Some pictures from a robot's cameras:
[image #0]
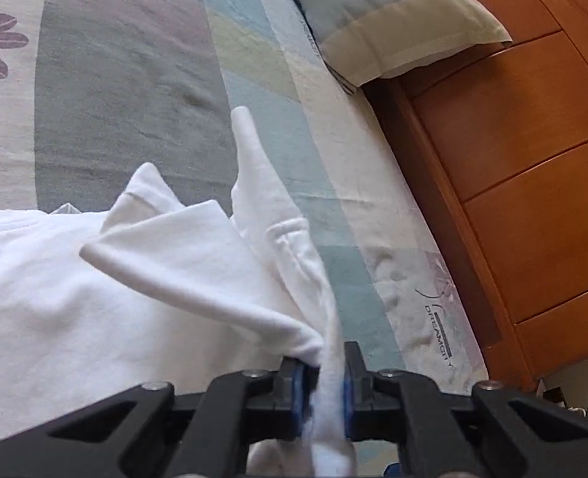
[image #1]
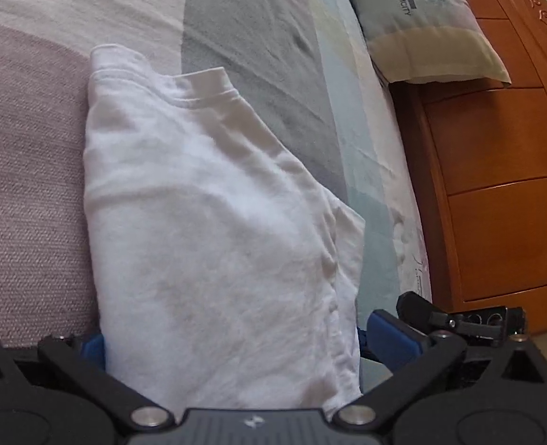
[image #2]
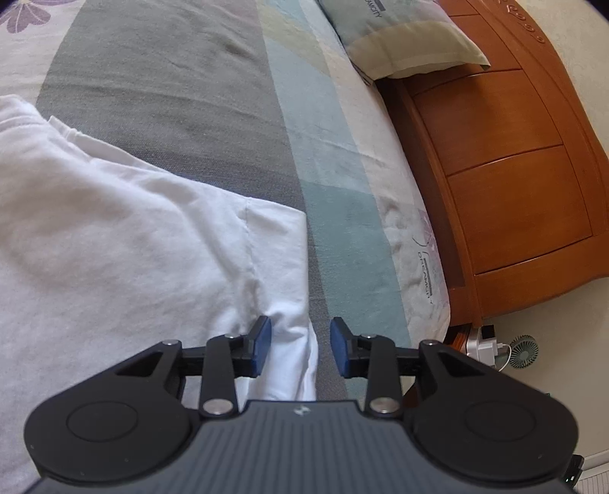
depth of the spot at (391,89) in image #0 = 916 mm.
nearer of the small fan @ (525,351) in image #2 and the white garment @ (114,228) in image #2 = The white garment.
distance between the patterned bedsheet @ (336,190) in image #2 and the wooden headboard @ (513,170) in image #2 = 552 mm.
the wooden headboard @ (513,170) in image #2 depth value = 540 mm.
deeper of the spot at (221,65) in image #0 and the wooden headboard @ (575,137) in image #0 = The wooden headboard @ (575,137) in image #0.
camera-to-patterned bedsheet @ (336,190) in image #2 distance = 325 mm.
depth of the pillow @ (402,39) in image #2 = 494 mm.
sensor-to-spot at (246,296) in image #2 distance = 154 mm.
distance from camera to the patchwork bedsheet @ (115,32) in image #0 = 388 mm.
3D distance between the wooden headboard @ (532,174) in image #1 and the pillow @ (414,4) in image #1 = 503 mm.
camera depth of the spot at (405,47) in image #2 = 510 mm.
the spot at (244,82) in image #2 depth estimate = 246 mm.
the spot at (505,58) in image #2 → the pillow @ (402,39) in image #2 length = 371 mm.
